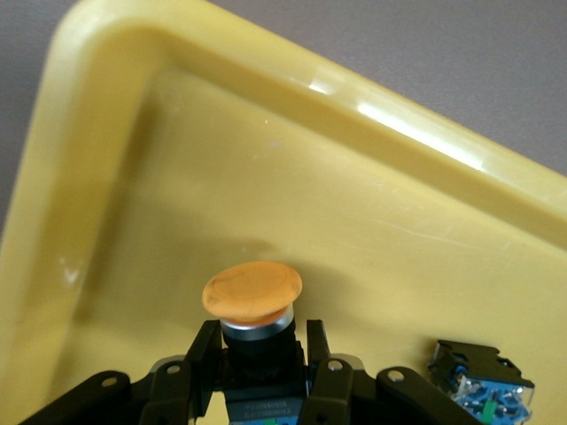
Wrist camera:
The tray floor at (266, 177) appears at a camera distance of 15.8 centimeters.
The estimated depth of the orange-yellow cap at (252, 292) from the camera is 13.0 centimeters.
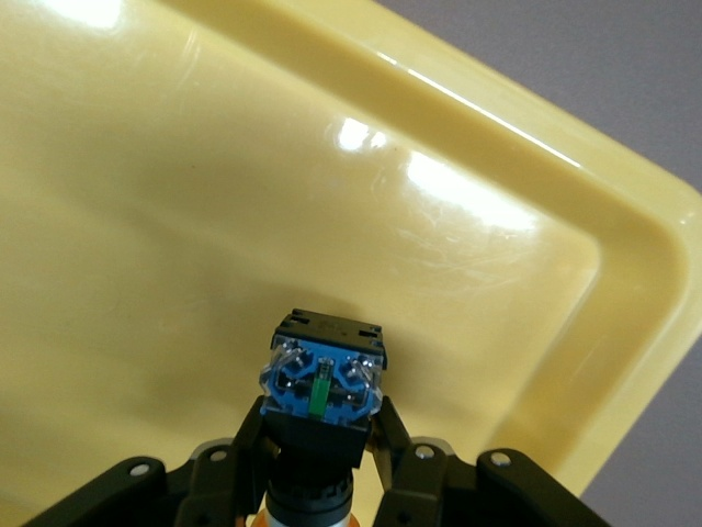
The surface at (196, 69) appears at a camera distance of 14.6 centimeters.
The estimated depth of the surface at (75, 210) from the camera is 15.6 centimeters.
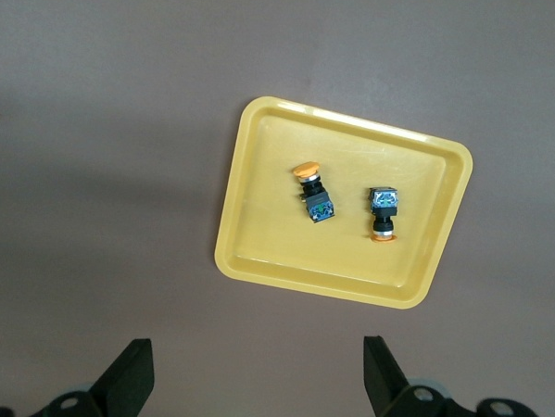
The yellow tray at (280, 247) appears at a camera distance of 55.1 centimeters.
The estimated depth of the surface at (216, 78) from the camera is 48.4 centimeters.
